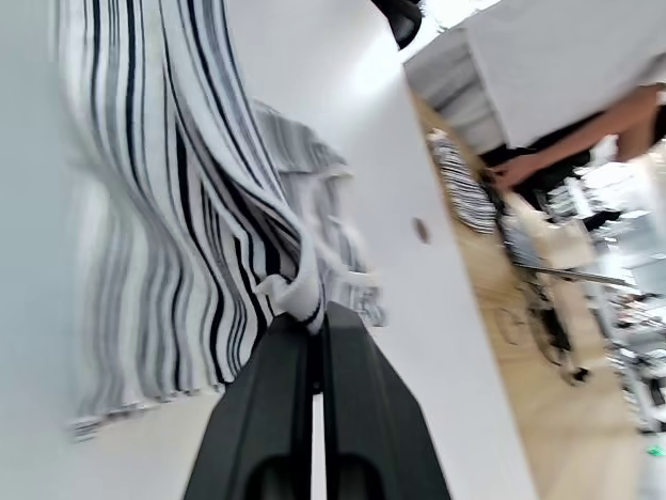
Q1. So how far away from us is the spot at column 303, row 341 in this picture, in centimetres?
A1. 7.3 centimetres

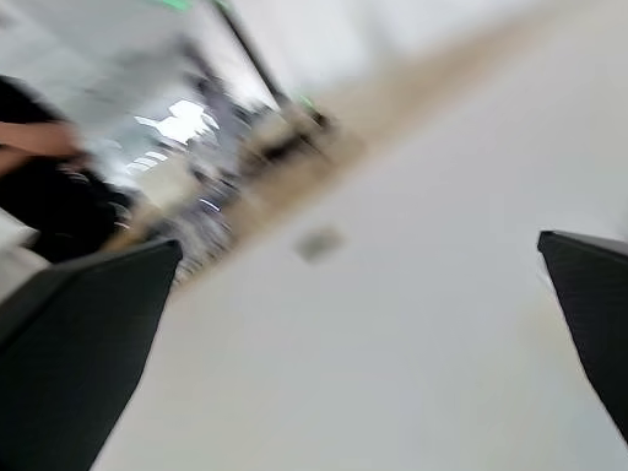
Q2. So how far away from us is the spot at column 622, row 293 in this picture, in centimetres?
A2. 6.3 centimetres

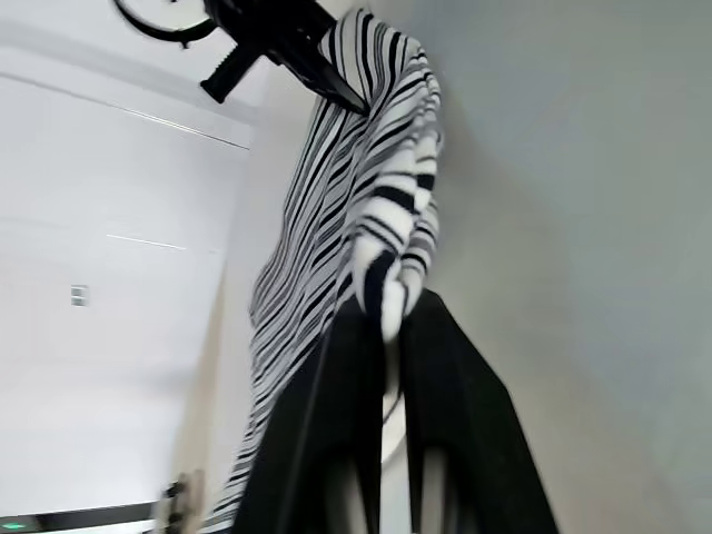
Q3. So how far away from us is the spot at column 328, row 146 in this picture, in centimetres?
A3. 22.7 centimetres

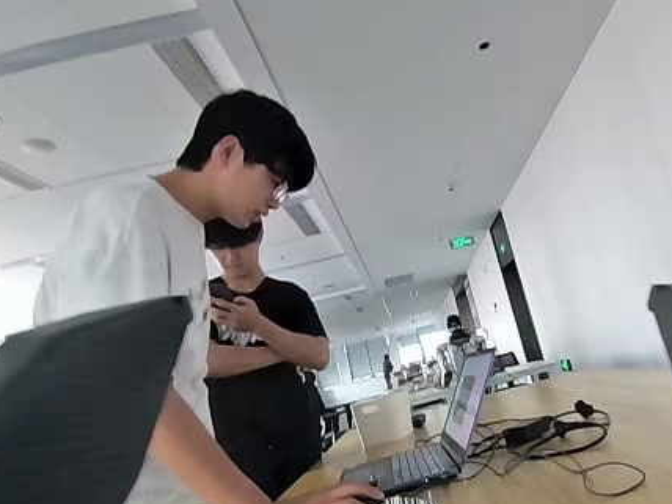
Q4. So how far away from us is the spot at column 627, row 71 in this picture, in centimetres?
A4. 212.6 centimetres

